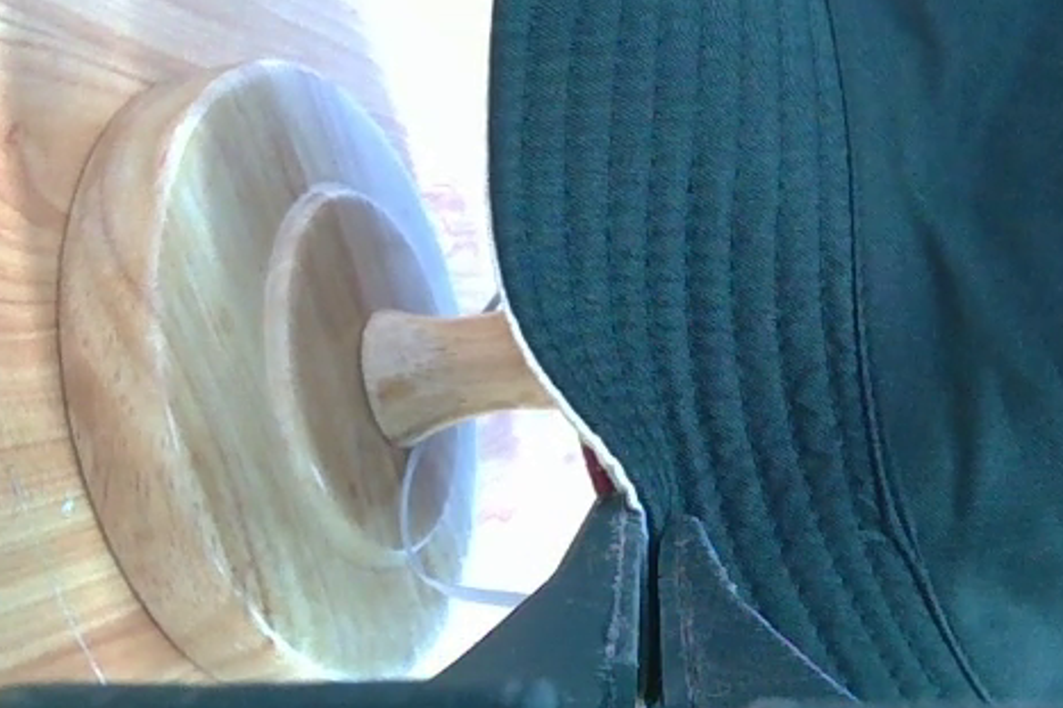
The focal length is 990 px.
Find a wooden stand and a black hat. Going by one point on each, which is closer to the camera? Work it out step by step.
Wooden stand: at (274, 367), depth: about 20.3 cm
Black hat: at (991, 228), depth: about 18.2 cm
Depths: 18.2 < 20.3
Answer: black hat
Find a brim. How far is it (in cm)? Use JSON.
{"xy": [670, 121], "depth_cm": 16.3}
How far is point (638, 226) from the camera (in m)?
0.157
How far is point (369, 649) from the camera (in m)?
0.225
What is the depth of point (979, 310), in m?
0.178
